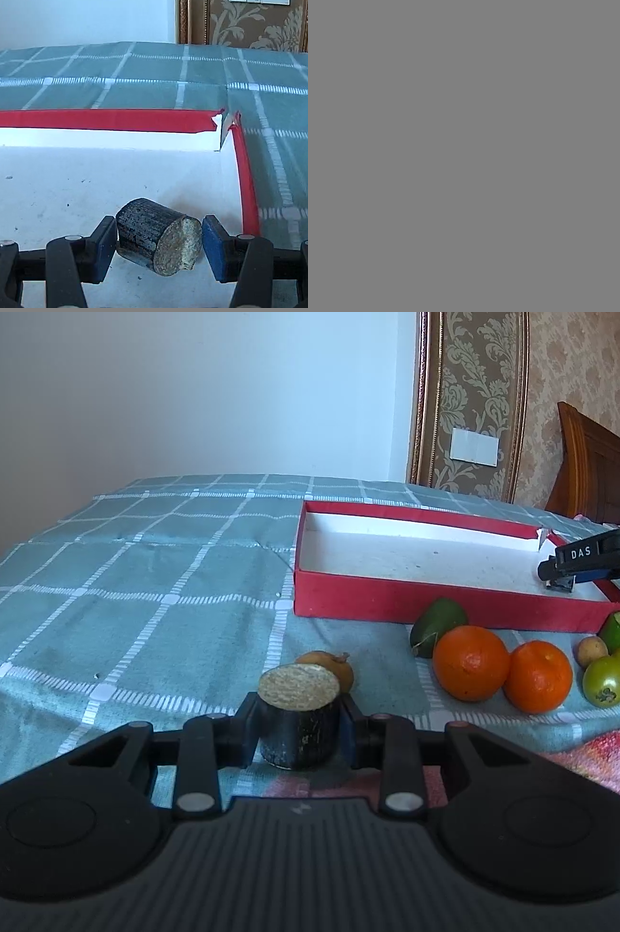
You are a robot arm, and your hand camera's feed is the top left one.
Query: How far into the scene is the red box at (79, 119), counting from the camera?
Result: 25.1 cm
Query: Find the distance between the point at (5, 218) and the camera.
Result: 19.6 cm
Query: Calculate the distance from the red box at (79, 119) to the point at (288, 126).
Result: 20.0 cm
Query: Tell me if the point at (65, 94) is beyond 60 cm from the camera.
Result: no
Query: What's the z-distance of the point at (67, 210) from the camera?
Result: 20.3 cm
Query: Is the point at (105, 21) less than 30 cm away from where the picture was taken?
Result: no
